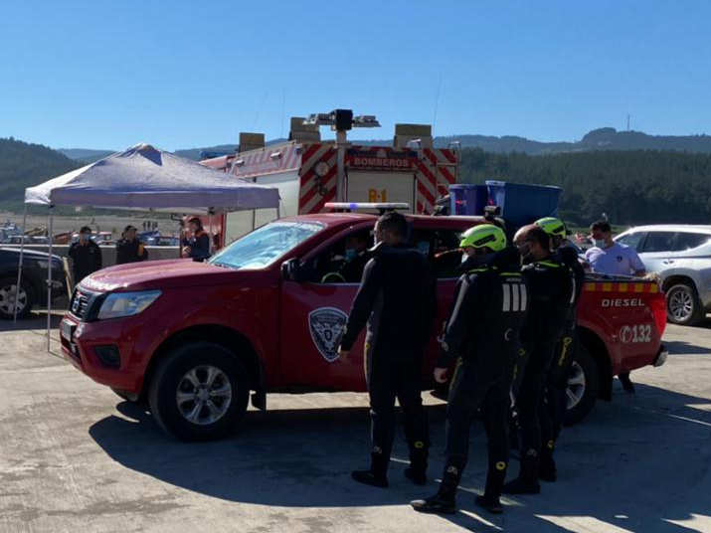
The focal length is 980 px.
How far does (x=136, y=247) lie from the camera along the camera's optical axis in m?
14.3

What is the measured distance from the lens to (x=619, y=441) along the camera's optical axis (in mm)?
7930

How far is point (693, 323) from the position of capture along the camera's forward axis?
16368 mm

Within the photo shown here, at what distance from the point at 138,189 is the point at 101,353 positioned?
4.68 metres

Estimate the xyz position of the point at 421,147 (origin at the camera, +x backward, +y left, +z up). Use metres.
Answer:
(-13.61, -0.91, 1.65)

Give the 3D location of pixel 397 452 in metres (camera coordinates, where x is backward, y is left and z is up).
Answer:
(-7.25, -0.31, -1.38)

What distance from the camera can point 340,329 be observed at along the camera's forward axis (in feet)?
24.3

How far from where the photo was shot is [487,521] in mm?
5753

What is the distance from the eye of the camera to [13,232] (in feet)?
171

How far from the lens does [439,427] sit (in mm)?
8319

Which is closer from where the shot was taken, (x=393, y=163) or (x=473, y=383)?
(x=473, y=383)

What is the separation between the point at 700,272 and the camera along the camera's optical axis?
16.1 meters

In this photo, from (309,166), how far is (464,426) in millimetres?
7724

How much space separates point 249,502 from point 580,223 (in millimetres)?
25851

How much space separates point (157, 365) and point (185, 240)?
7522mm

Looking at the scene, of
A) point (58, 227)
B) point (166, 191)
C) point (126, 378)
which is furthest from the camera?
point (58, 227)

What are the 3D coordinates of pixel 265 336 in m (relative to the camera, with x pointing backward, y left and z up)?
(-7.36, 0.68, -0.53)

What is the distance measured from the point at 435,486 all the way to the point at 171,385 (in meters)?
2.03

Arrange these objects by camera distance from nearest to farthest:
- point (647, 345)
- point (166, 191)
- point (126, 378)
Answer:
point (126, 378) → point (647, 345) → point (166, 191)

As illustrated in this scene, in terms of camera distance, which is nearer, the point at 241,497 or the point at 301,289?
the point at 241,497

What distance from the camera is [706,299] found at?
16.0m

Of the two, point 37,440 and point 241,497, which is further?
point 37,440

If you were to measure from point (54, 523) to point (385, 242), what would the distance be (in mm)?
2559
